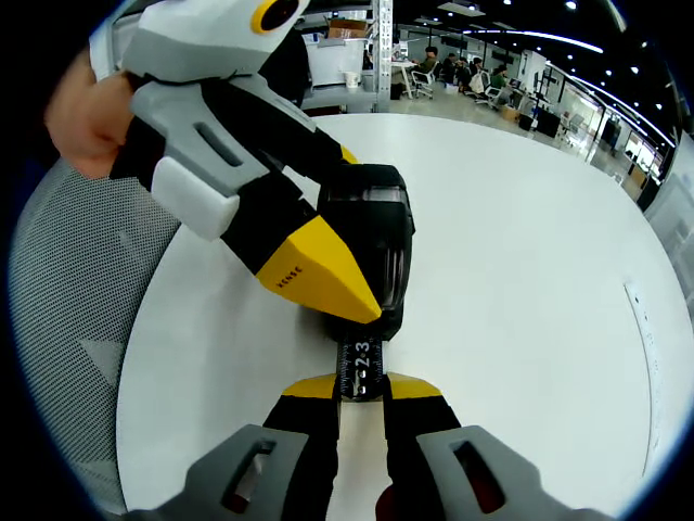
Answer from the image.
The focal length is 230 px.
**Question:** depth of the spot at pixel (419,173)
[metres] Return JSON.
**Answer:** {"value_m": 0.254}

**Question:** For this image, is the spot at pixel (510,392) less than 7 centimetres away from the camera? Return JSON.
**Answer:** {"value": false}

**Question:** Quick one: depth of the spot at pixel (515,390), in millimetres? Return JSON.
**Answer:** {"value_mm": 110}

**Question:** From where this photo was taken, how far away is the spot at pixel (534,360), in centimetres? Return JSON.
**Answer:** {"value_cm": 11.9}

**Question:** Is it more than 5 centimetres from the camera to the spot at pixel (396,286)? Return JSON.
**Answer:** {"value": true}

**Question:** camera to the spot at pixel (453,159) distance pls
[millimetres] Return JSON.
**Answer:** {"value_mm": 280}

